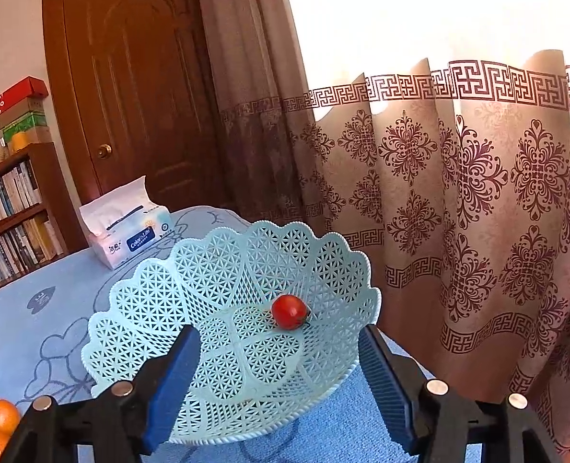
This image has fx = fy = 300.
[request] Report the depth value at the curtain located at (496, 210).
[reply] It's roughly 12.2 in from the lens.
[request] How far away does the pale blue lattice basket located at (232, 306) sit from the point where this was shot?
[reply] The depth is 10.5 in.
[request] how far between the pale blue lattice basket located at (232, 306) and the spot at (433, 249)
[reply] About 20.1 in.
[request] Is the separation between the spot at (173, 111) and the camera under 20 in? Yes or no?
[reply] No.
[request] Work out how far the curtain located at (496, 210) is from the spot at (437, 37).
[reply] My estimate is 9.4 in.
[request] Which is at less depth: the spot at (437, 37) or the spot at (433, 249)?
[reply] That's the spot at (437, 37).
[request] Would you say the spot at (195, 29) is behind the spot at (332, 427), depth-wise, from the camera's view? Yes or no?
[reply] Yes.
[request] How far away from the viewer does the spot at (137, 84) sit?
[reply] Its depth is about 45.0 in.
